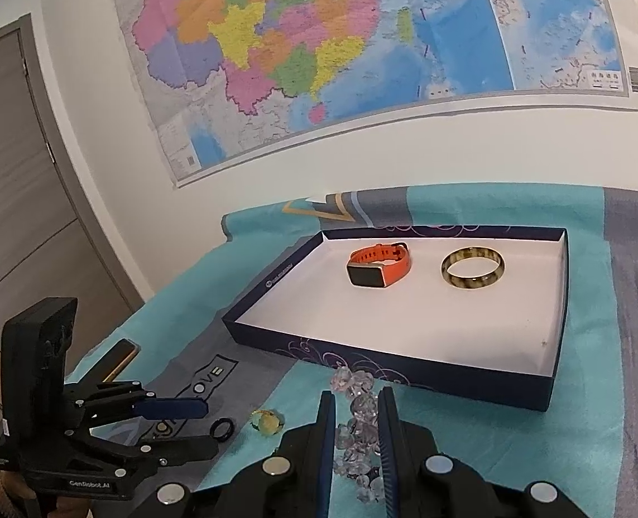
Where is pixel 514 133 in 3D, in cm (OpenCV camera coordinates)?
(21.8, -15.5, 33.1)

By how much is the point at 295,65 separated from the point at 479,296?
1.351 feet

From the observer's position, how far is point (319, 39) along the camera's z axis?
0.410 metres

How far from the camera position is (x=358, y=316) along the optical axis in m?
0.306

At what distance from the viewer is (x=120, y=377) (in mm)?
374

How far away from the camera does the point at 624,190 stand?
26.1 cm

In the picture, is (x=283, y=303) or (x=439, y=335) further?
(x=283, y=303)

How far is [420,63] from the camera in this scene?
355 mm

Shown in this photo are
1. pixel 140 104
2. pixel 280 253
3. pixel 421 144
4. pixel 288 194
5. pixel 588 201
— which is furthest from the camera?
pixel 140 104

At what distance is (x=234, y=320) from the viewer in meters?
0.344

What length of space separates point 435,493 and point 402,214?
1.390ft

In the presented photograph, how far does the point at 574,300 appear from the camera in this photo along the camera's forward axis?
21.8 centimetres

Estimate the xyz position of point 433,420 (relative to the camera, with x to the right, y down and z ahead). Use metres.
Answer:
(0.069, 0.098, 0.183)

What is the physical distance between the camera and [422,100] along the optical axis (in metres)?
0.381

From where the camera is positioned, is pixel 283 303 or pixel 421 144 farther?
pixel 421 144

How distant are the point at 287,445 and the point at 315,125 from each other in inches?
19.13

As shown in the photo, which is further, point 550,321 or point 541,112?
point 541,112

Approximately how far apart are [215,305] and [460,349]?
0.327m

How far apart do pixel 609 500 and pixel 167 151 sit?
95.3 centimetres

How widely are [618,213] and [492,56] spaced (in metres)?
0.223

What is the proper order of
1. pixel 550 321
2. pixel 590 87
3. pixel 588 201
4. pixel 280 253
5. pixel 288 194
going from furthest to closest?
pixel 288 194 → pixel 280 253 → pixel 588 201 → pixel 590 87 → pixel 550 321

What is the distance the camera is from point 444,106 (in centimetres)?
36.9

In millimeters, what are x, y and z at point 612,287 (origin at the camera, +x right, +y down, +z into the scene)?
(243, 12, 208)
